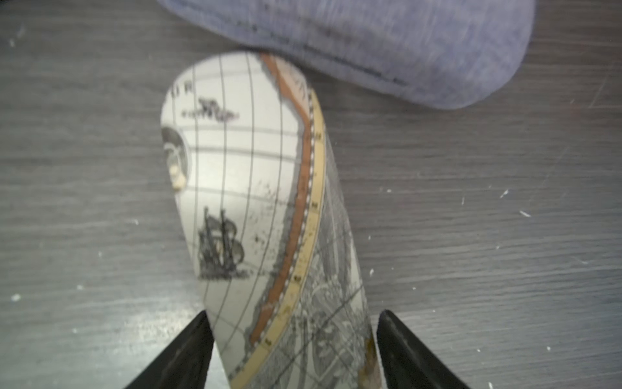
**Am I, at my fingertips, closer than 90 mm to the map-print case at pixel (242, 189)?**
yep

